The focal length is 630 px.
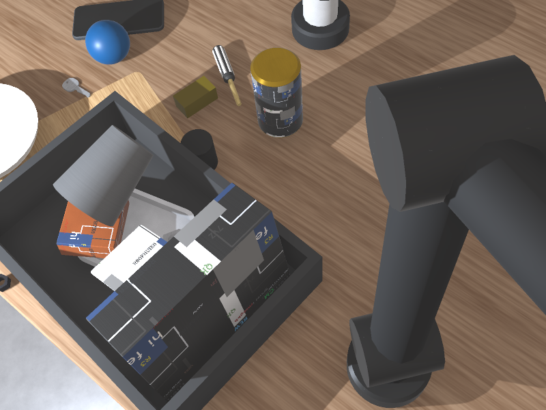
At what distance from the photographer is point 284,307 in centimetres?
74.1

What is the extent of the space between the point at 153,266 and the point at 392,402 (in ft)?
0.984

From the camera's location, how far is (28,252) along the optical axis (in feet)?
2.775

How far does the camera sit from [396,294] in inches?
19.71

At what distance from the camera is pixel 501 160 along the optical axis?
0.322 meters

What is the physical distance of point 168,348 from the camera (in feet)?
2.167

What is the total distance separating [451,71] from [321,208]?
516 mm

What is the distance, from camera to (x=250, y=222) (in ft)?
2.187

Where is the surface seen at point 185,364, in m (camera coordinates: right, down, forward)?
(-0.098, 0.179, 0.709)

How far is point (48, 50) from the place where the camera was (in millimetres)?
1025

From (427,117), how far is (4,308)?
159.0 cm

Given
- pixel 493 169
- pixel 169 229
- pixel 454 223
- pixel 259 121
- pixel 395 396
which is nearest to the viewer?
pixel 493 169

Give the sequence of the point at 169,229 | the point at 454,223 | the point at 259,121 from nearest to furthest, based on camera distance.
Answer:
the point at 454,223
the point at 169,229
the point at 259,121

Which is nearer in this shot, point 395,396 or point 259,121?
point 395,396

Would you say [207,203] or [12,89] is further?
[12,89]

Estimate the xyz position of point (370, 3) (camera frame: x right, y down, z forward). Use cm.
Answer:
(15.9, -32.7, 102.8)

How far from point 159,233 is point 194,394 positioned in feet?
0.796

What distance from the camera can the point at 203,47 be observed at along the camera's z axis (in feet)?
3.301

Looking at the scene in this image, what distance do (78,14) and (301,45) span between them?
0.377 metres

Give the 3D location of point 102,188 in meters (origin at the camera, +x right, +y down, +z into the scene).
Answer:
(-0.200, -0.019, 0.739)

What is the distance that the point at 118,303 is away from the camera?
63.8cm

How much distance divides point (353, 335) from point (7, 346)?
123.1 centimetres
